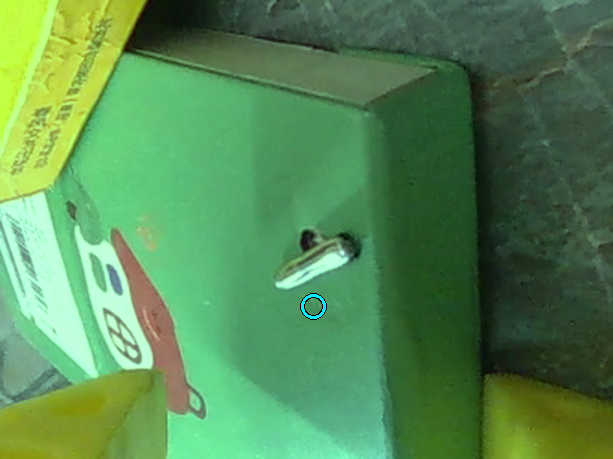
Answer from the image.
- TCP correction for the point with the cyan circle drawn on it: left by 0.1 centimeters, then up by 2.0 centimeters
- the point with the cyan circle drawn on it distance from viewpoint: 8.1 centimeters
